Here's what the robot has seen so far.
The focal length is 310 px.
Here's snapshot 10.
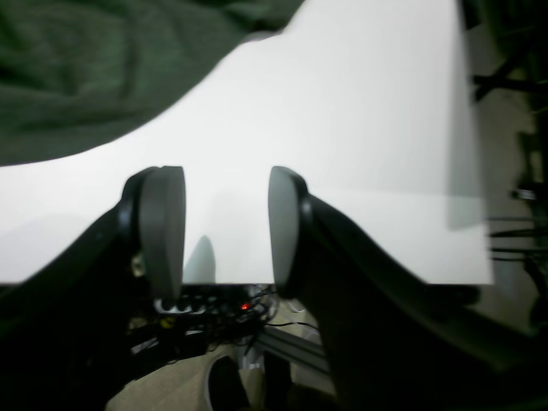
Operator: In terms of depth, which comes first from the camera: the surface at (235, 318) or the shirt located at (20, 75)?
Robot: shirt located at (20, 75)
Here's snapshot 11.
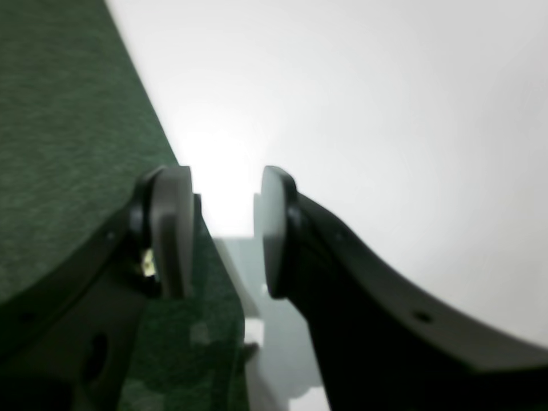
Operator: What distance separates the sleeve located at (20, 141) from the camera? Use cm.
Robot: 13.8
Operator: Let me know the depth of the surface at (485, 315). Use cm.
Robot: 18.3
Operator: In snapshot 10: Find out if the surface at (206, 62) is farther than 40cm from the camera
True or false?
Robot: False.
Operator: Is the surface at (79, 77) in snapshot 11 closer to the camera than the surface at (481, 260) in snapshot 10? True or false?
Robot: True.
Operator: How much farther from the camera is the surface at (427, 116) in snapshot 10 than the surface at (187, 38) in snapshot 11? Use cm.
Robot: 16.0
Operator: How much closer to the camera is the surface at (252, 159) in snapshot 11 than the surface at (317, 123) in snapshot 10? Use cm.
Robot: 6.9
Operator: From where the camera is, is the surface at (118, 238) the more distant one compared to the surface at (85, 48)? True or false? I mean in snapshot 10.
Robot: False.
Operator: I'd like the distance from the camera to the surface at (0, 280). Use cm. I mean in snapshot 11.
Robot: 13.4
